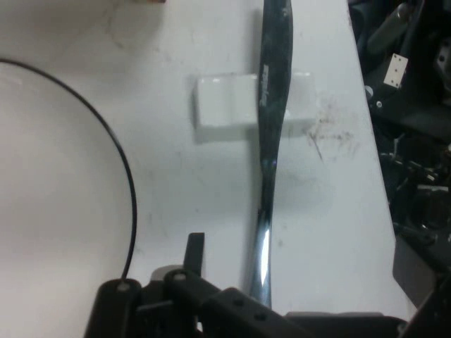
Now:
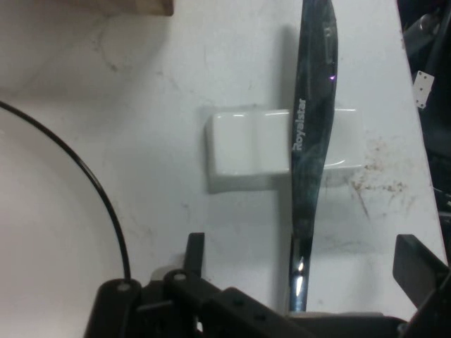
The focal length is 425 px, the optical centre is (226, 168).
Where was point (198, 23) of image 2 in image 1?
[186, 9]
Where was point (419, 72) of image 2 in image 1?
[394, 55]
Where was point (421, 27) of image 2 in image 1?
[398, 15]
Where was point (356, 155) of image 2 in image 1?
[310, 109]
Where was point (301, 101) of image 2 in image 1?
[265, 66]
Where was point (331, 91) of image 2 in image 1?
[287, 57]
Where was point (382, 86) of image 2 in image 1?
[333, 56]
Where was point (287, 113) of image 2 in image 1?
[255, 77]
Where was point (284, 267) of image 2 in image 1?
[255, 199]
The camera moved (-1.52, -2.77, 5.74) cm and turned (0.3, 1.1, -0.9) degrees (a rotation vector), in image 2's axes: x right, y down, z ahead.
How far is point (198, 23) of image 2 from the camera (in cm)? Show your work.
Match in image 1: (186, 9)
Lens distortion: small
Corrected for the turn = (186, 9) rotated by (-0.3, -1.1, 0.9) degrees = (180, 11)
Shift in x = 180 - 198 = -18 px
Pixels from centre = 180 - 226 = -46 px
Depth = (focal length · move right - pixels from centre · move ahead) / shift = (425 · (-1.52) - (-46) · 5.74) / (-18) = (-646 - (-264.04)) / (-18) = -381.96 / (-18) = 21.2 cm
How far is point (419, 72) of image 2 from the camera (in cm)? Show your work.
Match in image 1: (394, 55)
Lens distortion: small
Corrected for the turn = (394, 55) rotated by (-0.3, -1.1, 0.9) degrees = (386, 61)
Shift in x = 386 - 419 = -33 px
Pixels from centre = 386 - 226 = 160 px
Depth = (focal length · move right - pixels from centre · move ahead) / shift = (425 · (-1.52) - 160 · 5.74) / (-33) = (-646 - 918.4) / (-33) = -1564.4 / (-33) = 47.4 cm
